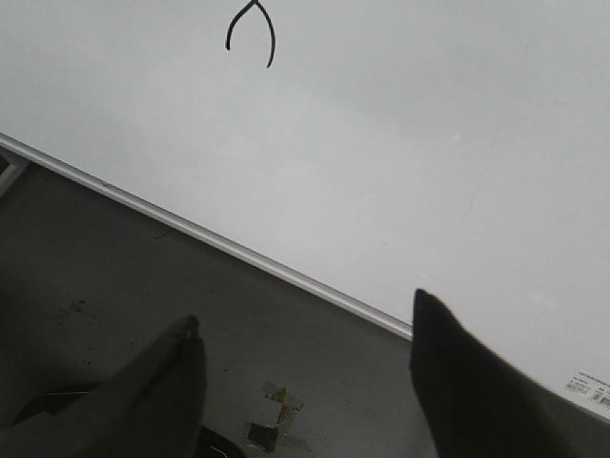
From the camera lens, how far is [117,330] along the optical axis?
3.865 ft

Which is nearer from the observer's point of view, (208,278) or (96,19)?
(96,19)

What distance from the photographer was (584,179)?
345 millimetres

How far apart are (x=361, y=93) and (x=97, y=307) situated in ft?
3.453

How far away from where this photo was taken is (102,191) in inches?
20.95

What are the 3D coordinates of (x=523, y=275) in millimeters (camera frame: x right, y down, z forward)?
(189, 49, 403)

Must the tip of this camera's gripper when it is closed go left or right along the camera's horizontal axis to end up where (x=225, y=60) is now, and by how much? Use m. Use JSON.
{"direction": "left", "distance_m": 0.069}

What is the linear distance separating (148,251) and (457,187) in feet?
3.406

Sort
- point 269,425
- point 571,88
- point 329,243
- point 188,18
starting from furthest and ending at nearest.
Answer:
point 269,425
point 329,243
point 188,18
point 571,88

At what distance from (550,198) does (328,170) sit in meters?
0.179

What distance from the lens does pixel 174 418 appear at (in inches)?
3.62

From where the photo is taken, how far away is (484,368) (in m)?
0.083

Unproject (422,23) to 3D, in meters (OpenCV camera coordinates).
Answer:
(0.085, -0.136, 0.332)

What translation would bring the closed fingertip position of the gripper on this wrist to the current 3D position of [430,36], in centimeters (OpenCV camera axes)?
(8.8, -16.0, 21.8)

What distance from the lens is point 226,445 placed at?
1.045 meters

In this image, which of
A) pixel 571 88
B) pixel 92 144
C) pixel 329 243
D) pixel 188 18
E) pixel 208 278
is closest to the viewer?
pixel 571 88

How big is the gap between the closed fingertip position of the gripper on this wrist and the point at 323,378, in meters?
1.100

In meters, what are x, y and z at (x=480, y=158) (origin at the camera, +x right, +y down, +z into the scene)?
(0.138, -0.046, 0.365)

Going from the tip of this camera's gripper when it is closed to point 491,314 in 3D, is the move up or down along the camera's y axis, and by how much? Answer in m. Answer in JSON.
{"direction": "down", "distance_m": 0.057}

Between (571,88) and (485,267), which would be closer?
(571,88)

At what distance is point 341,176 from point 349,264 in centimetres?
9.7

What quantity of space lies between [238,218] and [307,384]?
0.776m

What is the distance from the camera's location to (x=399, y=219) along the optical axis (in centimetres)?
42.0

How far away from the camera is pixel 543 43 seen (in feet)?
1.021

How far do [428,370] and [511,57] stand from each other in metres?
0.285

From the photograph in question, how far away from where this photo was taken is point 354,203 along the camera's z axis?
430 millimetres

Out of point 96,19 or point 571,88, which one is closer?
point 571,88
